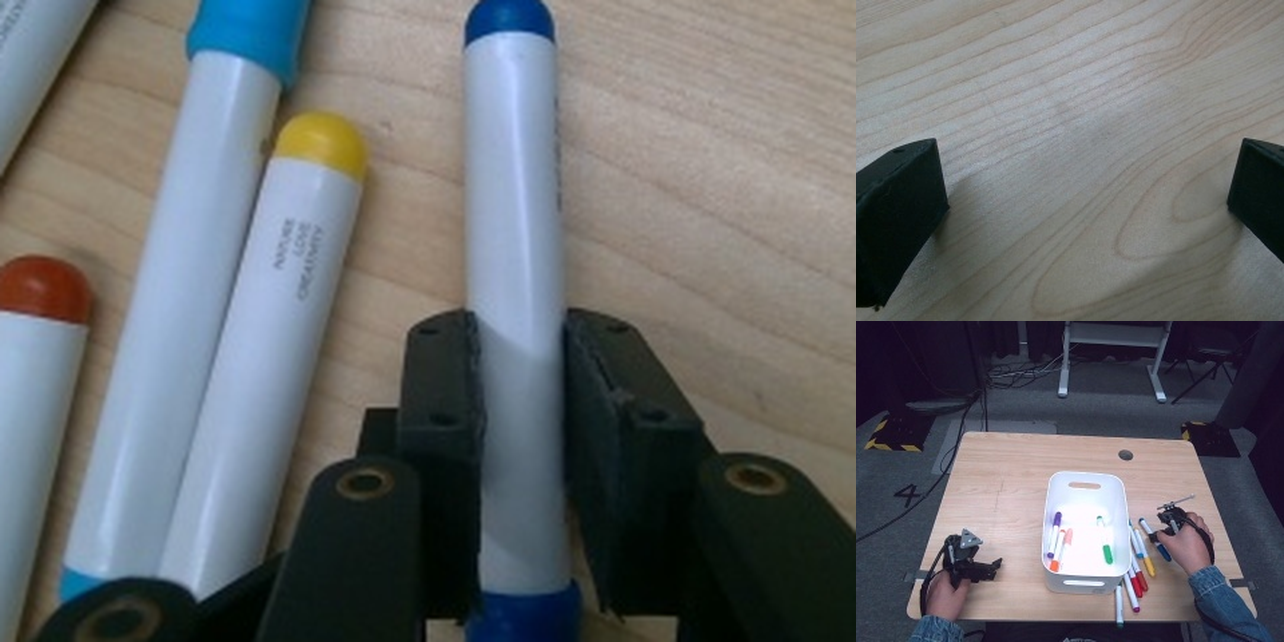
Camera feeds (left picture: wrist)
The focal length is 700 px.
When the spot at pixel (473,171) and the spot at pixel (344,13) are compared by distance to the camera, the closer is the spot at pixel (473,171).
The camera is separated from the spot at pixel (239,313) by 10 cm.
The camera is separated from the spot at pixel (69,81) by 13 cm.
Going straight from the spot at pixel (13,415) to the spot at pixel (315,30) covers 8 cm.
